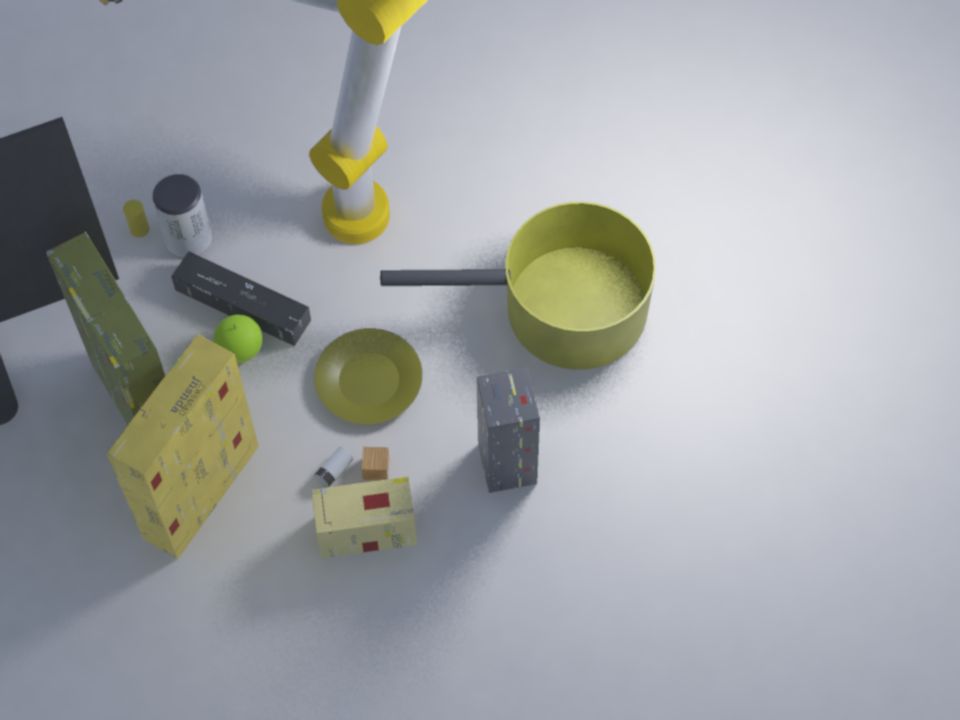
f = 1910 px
<question>Please tell me the depth of the spot at pixel (x=168, y=365) as seen from the camera. I need it in m.</question>
<answer>~2.59 m.</answer>
<question>What depth would a depth sensor at the camera report for the box at (x=241, y=297) in m?</question>
<answer>~2.60 m.</answer>
<question>For this image, determine the depth of the spot at pixel (x=288, y=263). I need it in m.</question>
<answer>~2.67 m.</answer>
<question>Range to the cube at (x=375, y=463) in m?</question>
<answer>~2.49 m.</answer>
<question>Find the depth of the pot at (x=566, y=283). I need it in m.</question>
<answer>~2.64 m.</answer>
<question>Checking: how far is the cube at (x=375, y=463) from the box at (x=241, y=297) in m?</question>
<answer>~0.31 m.</answer>
